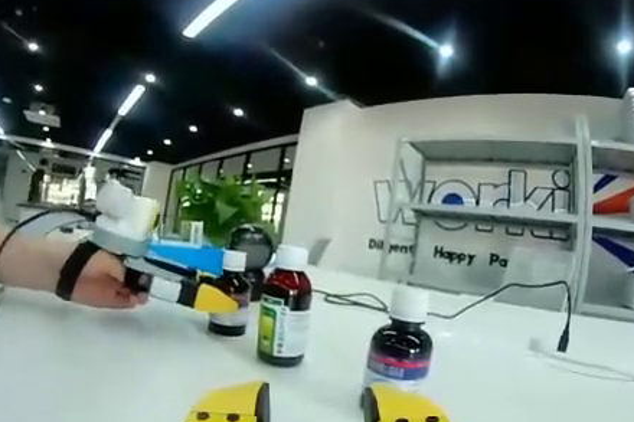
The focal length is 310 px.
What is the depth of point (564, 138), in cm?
157.7
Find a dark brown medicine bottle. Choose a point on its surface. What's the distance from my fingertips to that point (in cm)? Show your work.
Where the fingertips would meet: at (353, 366), depth: about 12.8 cm
Dark brown medicine bottle: at (281, 319), depth: about 26.9 cm
Ahead = object depth - fingertip depth = 26.9 - 12.8 = 14.1 cm
Right of the fingertips: about -5.3 cm
Down from the fingertips: about 1.5 cm
Distance = sqrt(ahead^2 + right^2 + down^2) = sqrt(14.1^2 + (-5.3)^2 + 1.5^2) = 15.1 cm
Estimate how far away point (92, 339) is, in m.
0.231
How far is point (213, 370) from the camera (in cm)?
24.3
